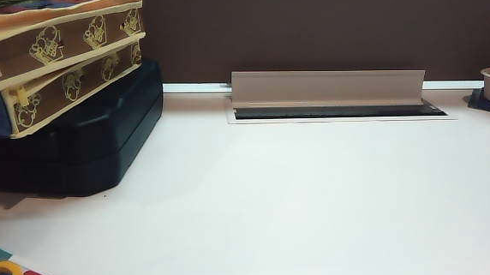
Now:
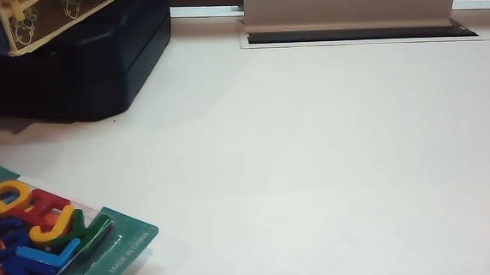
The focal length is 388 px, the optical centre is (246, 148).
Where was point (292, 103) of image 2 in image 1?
[277, 178]
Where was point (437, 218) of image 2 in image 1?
out of view
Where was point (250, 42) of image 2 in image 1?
[237, 117]
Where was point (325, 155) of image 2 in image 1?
[308, 232]
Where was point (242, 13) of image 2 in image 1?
[229, 89]
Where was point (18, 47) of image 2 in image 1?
[19, 130]
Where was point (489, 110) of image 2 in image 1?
[460, 188]
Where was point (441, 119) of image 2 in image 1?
[416, 196]
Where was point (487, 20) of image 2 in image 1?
[455, 99]
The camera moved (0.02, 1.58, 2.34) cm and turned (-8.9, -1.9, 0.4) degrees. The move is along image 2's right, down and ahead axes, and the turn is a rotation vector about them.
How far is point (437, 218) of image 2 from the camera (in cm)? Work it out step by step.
Match in image 1: out of view, so can't triangulate
Estimated depth ~ 30.6 cm
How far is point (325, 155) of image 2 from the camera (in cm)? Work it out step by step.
Match in image 1: (308, 232)
Lens distortion: small
Without the rotation = (308, 232) rotated by (8.9, 1.9, -0.4) degrees = (320, 170)
Shift in y = 170 - 155 = 15 px
Pixels from centre = 170 - 148 = 22 px
Depth = (focal length * move down - pixels from centre * move ahead) / shift = (388 * 1.58 - 22 * 2.34) / 15 = (613.04 - 51.48) / 15 = 561.56 / 15 = 37.4 cm
